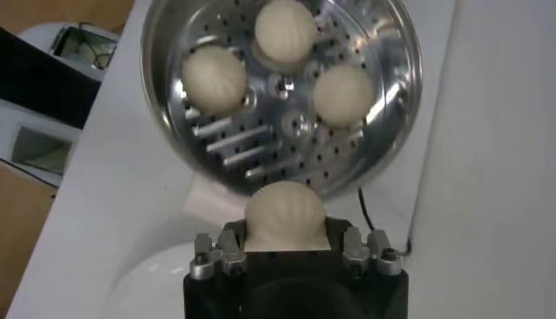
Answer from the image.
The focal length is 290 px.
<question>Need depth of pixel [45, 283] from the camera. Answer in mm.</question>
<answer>436 millimeters.</answer>
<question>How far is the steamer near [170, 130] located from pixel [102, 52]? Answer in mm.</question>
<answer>1057 millimeters.</answer>
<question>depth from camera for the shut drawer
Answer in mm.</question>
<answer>I don't see a shut drawer.</answer>
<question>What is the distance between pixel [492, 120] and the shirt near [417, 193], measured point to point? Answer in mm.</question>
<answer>I can't find the shirt in this picture.</answer>
